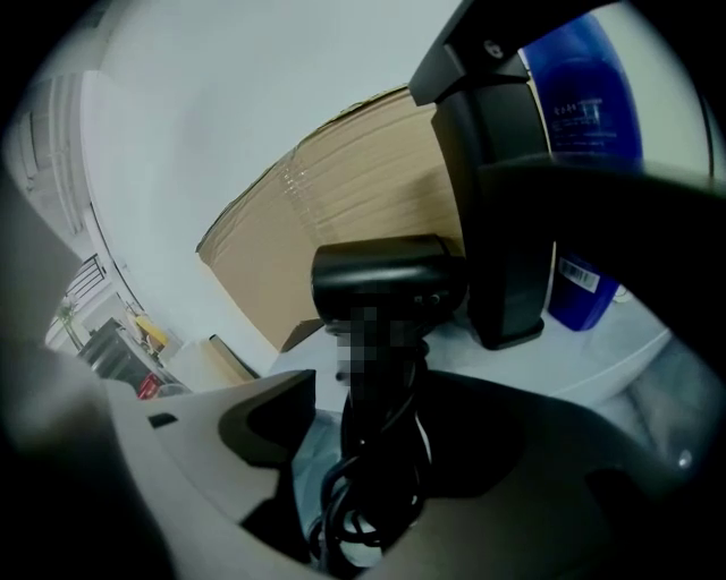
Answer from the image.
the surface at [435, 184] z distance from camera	0.130 m.
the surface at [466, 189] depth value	0.069 m.
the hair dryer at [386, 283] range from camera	0.119 m.
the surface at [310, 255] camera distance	0.203 m.
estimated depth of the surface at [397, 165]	0.130 m.
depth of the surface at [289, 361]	0.185 m.
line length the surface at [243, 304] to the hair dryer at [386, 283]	0.339 m.
